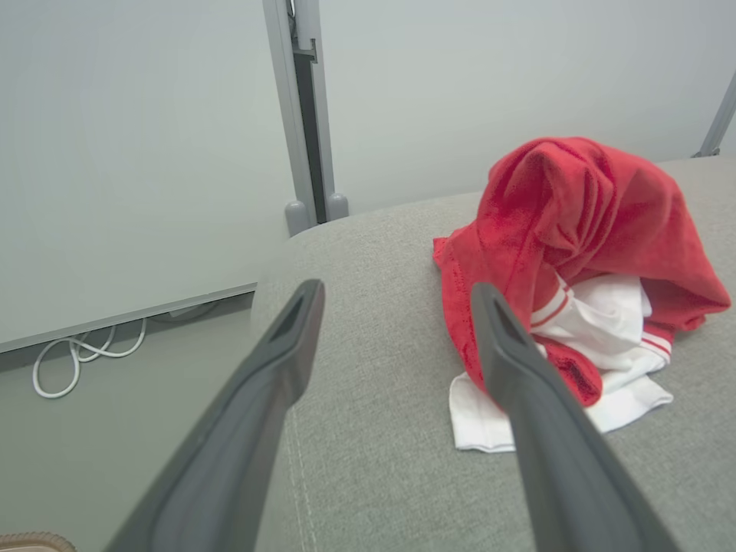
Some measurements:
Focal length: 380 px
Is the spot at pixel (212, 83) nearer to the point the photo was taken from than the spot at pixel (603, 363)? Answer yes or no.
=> No
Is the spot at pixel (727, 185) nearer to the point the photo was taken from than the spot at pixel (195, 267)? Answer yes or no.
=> Yes
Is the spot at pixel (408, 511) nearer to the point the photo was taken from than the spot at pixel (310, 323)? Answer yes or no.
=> No
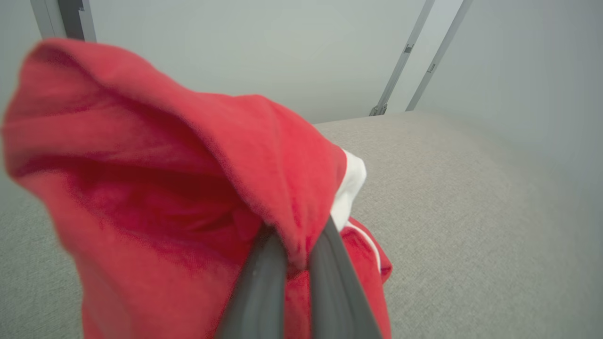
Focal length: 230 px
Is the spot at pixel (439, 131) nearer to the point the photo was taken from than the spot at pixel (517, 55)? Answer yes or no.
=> Yes
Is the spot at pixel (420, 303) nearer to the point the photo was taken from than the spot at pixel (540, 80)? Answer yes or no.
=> Yes
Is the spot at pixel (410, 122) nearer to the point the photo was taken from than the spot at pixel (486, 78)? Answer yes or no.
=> Yes
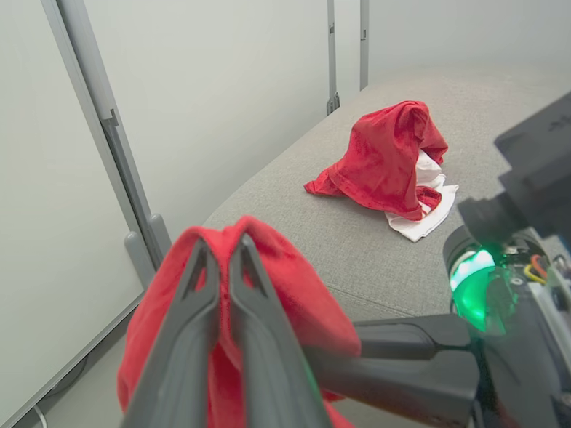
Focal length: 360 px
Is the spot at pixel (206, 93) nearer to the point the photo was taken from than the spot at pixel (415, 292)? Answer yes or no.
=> No
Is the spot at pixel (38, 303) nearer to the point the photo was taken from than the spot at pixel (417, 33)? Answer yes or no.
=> Yes
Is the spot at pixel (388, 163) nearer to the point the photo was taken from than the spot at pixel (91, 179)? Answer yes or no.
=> Yes
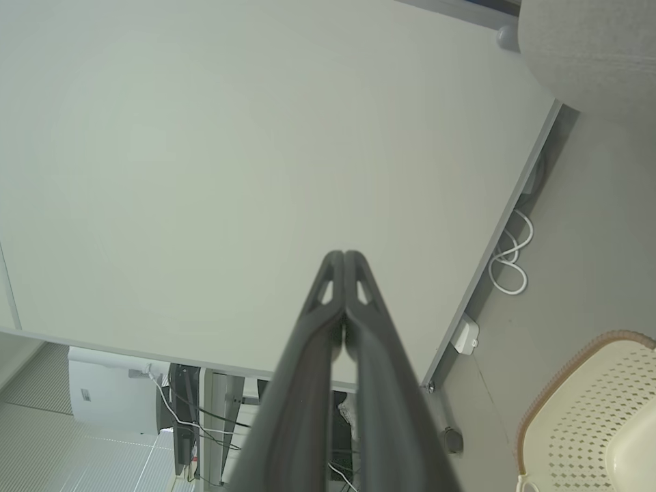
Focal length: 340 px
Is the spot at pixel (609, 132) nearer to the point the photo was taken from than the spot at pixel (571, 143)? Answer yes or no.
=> Yes
